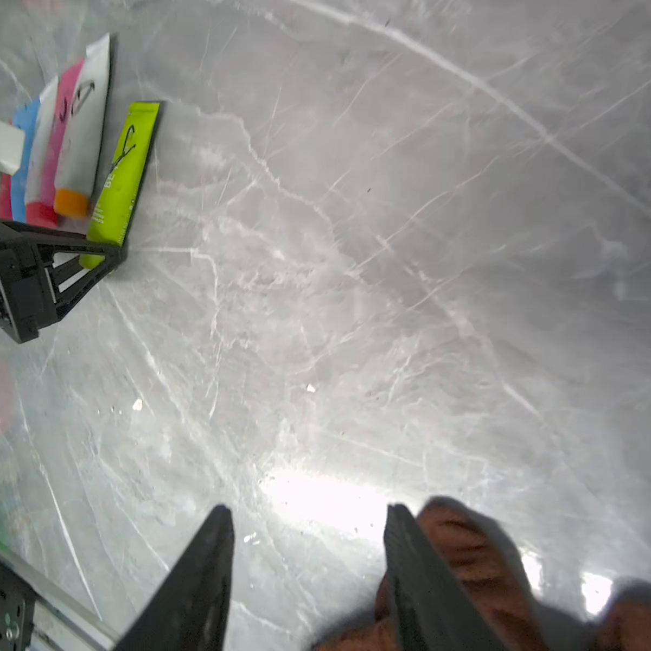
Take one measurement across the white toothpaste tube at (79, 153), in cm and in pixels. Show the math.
Actual span ≈ 18.2 cm
Opposite edges: (69, 217), (97, 40)
Span in pixels = √((97 - 69)² + (217 - 40)²) = 179 px
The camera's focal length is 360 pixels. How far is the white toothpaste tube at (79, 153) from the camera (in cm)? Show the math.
Distance from the camera = focal length · actual span / span in pixels = 360 · 18.2 / 179 = 36.6 cm
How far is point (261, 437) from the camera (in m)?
0.27
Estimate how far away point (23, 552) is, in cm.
41.7
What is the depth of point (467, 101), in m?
0.21
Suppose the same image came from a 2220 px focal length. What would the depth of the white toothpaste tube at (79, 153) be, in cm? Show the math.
Distance from the camera = focal length · actual span / span in pixels = 2220 · 18.2 / 179 = 225.7 cm
